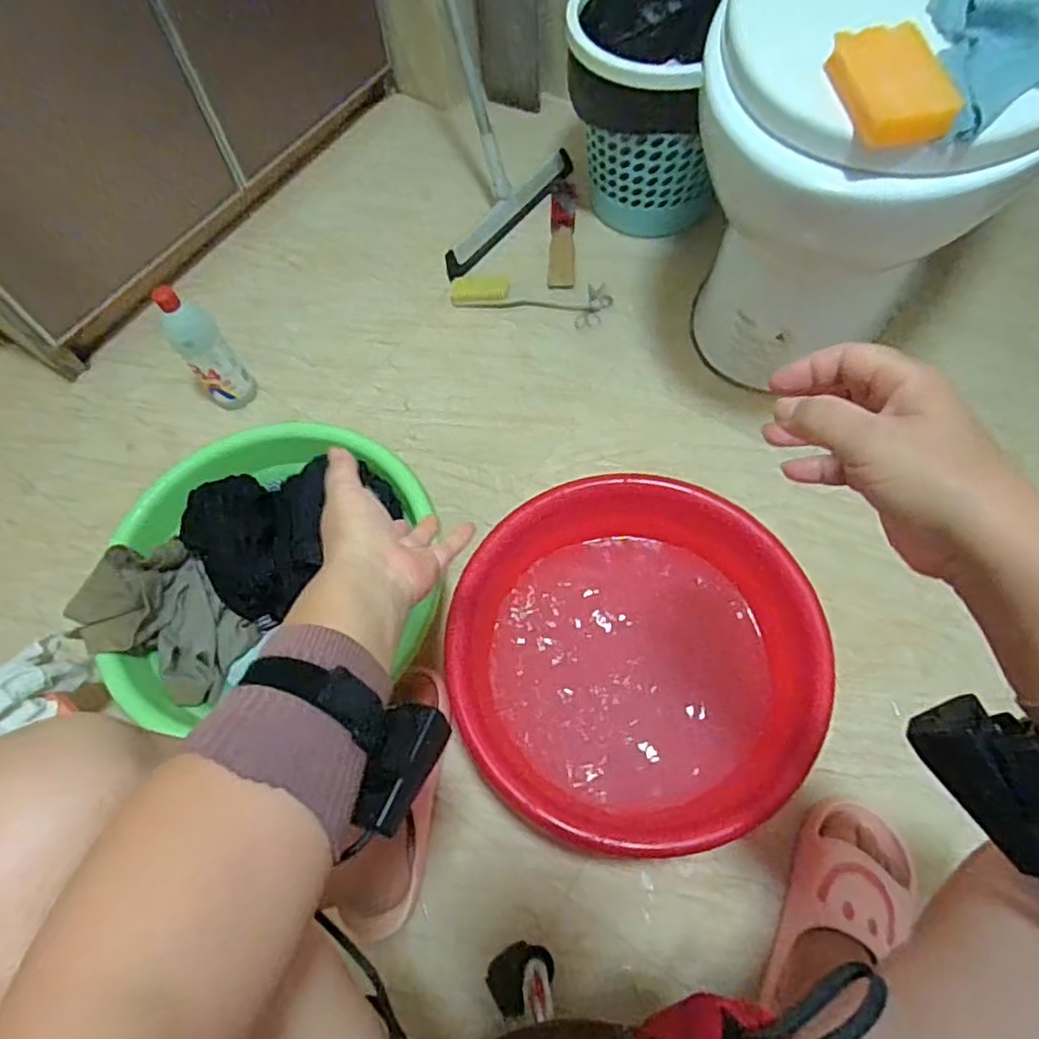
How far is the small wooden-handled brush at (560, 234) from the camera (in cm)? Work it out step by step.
Opposite edges: (562, 180), (561, 289)
Physical size across the line of sight ≈ 17.6 cm
Apparent size = √((562 − 561)² + (289 − 180)²) = 109 px
Focal length ≈ 650 px
Depth = focal length × physical size / apparent size = 650 × 17.6 / 109 = 105.0 cm
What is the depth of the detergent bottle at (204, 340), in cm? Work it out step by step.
Opposite edges: (159, 287), (243, 407)
Physical size across the line of sight ≈ 19.7 cm
Apparent size = √((243 − 159)² + (407 − 287)²) = 146 px
Depth = focal length × physical size / apparent size = 650 × 19.7 / 146 = 87.7 cm
